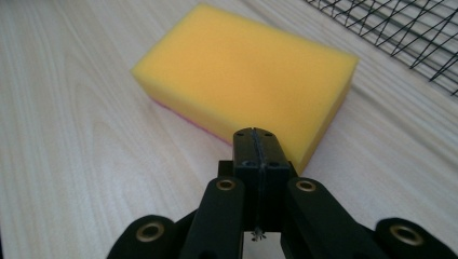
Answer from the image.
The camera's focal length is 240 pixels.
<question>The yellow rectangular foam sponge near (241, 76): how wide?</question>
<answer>Maybe 7.2 cm.</answer>
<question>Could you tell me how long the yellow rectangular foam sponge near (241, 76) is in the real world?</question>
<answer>Roughly 11.0 cm.</answer>
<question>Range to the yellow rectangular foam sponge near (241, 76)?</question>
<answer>About 12.6 cm from the camera.</answer>
